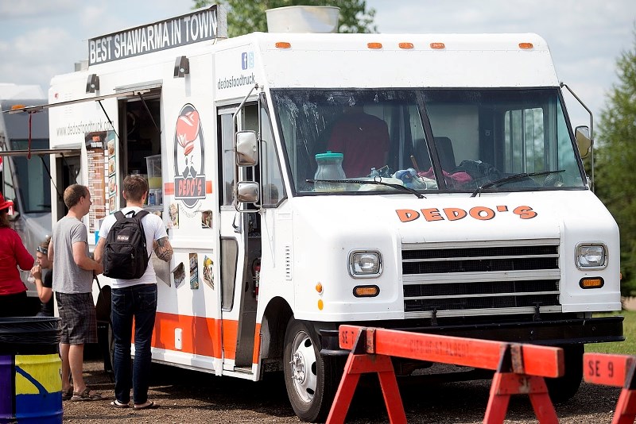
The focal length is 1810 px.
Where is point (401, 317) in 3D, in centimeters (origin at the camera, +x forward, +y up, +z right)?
(1227, -71, 57)

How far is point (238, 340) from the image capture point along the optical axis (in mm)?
14061

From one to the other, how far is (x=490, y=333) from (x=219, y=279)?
287cm

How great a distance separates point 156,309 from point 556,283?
380cm

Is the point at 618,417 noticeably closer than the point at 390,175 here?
Yes

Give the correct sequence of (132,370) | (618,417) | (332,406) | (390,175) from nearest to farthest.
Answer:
(618,417)
(332,406)
(390,175)
(132,370)

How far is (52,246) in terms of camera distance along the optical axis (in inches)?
623

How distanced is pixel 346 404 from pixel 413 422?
2.24m

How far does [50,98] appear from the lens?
19.4 metres

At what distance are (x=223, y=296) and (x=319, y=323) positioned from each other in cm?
211

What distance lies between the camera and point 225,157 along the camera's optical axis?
14562 millimetres

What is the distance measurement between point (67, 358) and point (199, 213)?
6.76 ft

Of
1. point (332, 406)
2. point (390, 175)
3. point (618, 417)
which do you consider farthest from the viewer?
point (390, 175)

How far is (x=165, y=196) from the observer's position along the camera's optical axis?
52.2ft

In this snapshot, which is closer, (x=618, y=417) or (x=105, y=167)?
(x=618, y=417)

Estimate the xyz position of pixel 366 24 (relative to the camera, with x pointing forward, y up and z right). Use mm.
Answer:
(64783, 6734, 1751)

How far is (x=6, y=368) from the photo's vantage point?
1179 centimetres

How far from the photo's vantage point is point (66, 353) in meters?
15.9

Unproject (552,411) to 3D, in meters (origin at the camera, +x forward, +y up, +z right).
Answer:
(9.15, -1.01, 1.19)

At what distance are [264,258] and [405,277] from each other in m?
1.59

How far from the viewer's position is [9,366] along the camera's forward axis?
1178 centimetres

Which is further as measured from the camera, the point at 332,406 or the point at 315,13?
the point at 315,13

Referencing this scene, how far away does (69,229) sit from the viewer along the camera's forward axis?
15361 millimetres
